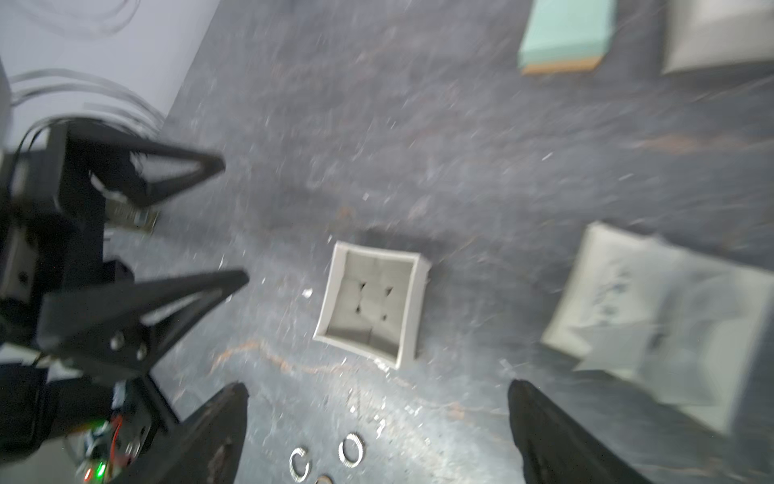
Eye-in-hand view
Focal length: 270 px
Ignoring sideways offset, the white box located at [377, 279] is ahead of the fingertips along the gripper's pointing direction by 12.2 cm.
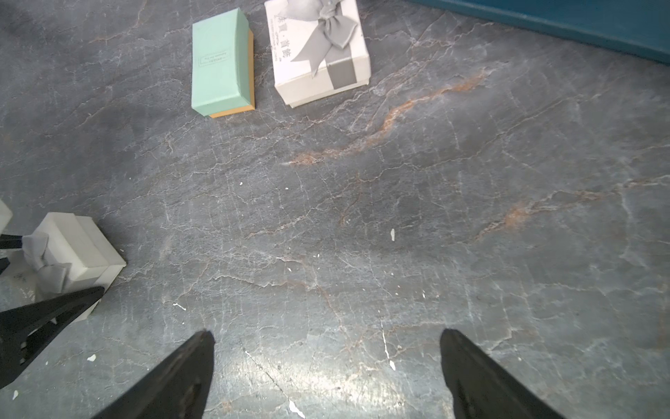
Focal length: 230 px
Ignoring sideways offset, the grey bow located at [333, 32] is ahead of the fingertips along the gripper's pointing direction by 14.3 cm.
